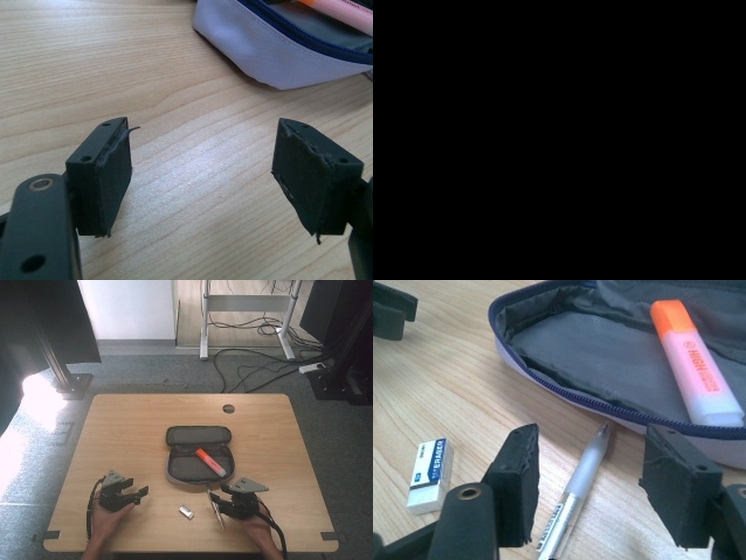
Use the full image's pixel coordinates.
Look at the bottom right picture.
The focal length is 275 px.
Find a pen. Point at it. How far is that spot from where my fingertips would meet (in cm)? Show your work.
Where the fingertips would meet: at (591, 445), depth: about 11.2 cm
Pen: at (575, 498), depth: about 13.7 cm
Ahead = object depth - fingertip depth = 13.7 - 11.2 = 2.5 cm
Right of the fingertips: about -0.6 cm
Down from the fingertips: about 2.8 cm
Distance = sqrt(ahead^2 + right^2 + down^2) = sqrt(2.5^2 + (-0.6)^2 + 2.8^2) = 3.8 cm
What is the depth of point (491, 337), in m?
0.262
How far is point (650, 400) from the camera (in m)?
0.173
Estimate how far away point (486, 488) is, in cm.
6.9
